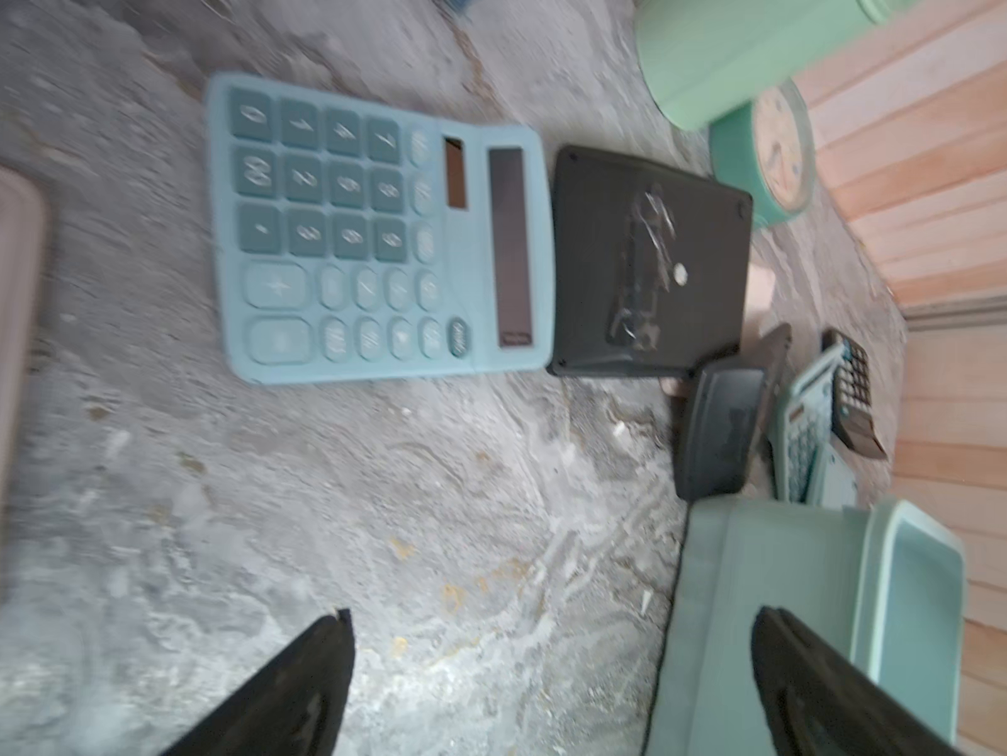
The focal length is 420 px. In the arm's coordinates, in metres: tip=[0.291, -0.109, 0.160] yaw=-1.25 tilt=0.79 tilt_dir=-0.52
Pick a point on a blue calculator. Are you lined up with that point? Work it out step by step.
Blue calculator: pixel (384, 240)
Where the gripper would land if lowered vertically: (376, 502)
Offset right in the image ≈ -0.004 m
Offset up in the image ≈ 0.116 m
Image right, in the arm's axes = (cos(yaw), sin(yaw)) = (cos(-1.25), sin(-1.25)) = (0.315, -0.949)
Image up, in the arm's axes = (-sin(yaw), cos(yaw)) = (0.949, 0.315)
Move = offset right × image right + offset up × image up = -0.004 × (0.315, -0.949) + 0.116 × (0.949, 0.315) = (0.109, 0.040) m
New position = tip + move = (0.291, -0.109) + (0.109, 0.040) = (0.400, -0.069) m
Distance to move = √(0.109² + 0.040²) = 0.116 m
Lined up (within 0.02 m)? 0.116 ≥ 0.02, so no
